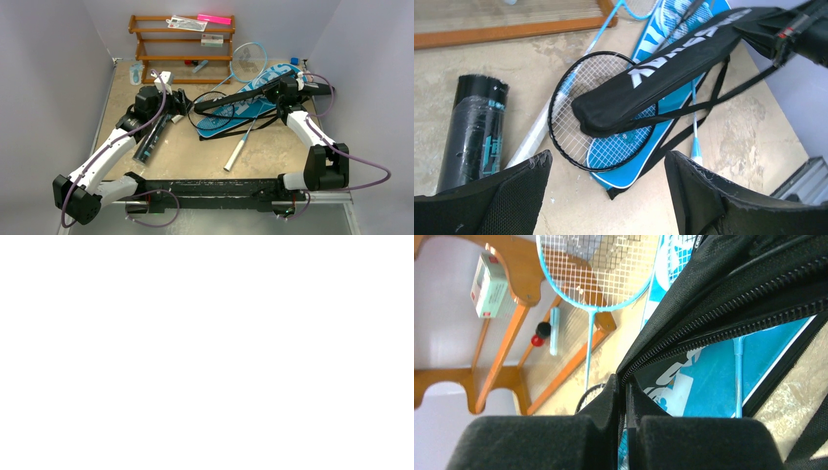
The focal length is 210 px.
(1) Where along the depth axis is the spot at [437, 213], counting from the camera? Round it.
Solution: Estimated at 0.06 m.
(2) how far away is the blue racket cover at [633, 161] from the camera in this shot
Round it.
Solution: Somewhere near 0.39 m.
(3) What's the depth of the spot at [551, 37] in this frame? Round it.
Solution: The spot at [551, 37] sits about 0.43 m away.
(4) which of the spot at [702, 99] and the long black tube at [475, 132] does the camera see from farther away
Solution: The more distant is the spot at [702, 99].
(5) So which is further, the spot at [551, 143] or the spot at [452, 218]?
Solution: I'd go with the spot at [551, 143].
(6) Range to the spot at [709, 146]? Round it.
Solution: The camera is 0.49 m from the spot at [709, 146].
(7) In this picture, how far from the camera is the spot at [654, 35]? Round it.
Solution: It's about 0.52 m away.
